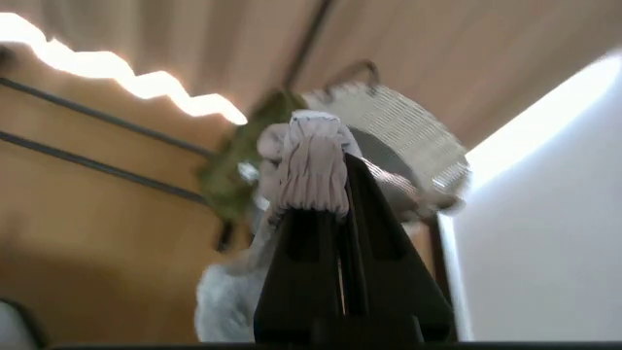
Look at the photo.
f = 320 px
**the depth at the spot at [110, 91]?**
86.8 centimetres.

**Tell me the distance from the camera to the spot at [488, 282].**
88.8 centimetres.

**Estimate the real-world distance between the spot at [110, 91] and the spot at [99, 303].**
56.8 centimetres.

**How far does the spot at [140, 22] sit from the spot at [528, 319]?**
127.2 centimetres.

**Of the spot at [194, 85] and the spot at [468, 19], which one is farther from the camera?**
The spot at [194, 85].

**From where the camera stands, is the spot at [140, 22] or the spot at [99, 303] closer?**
The spot at [99, 303].

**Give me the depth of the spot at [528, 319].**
75.3 centimetres.

